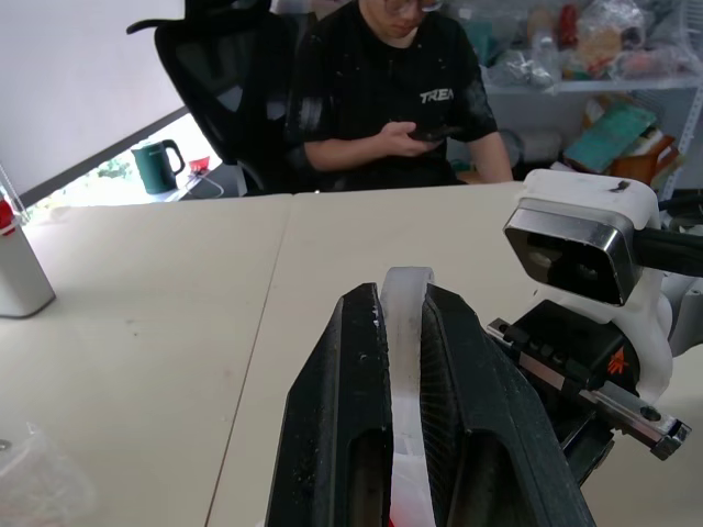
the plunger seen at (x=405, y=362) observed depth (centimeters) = 9
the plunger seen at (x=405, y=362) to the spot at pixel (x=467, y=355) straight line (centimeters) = 3
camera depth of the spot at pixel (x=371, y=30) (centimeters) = 92
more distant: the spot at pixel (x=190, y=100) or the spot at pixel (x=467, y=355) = spot at pixel (x=190, y=100)
